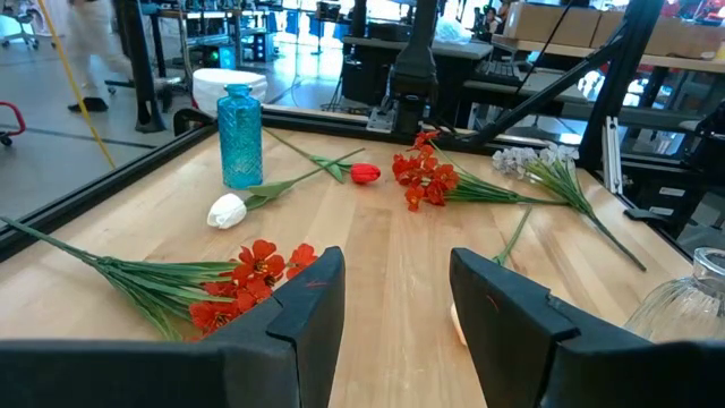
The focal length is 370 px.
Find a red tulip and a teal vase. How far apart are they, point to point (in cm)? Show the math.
Red tulip: pixel (364, 171), depth ≈ 55.9 cm
Teal vase: pixel (238, 107), depth ≈ 46.8 cm
Offset in the image plane ≈ 17.6 cm
Depth offset = 55.9 − 46.8 = 9.1 cm
Straight-line distance = √(offset in the image plane² + depth offset²) = √(17.6² + 9.1²) = 19.8 cm
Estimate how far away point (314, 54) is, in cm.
524.7
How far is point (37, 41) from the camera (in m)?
5.119
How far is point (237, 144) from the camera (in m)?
0.488
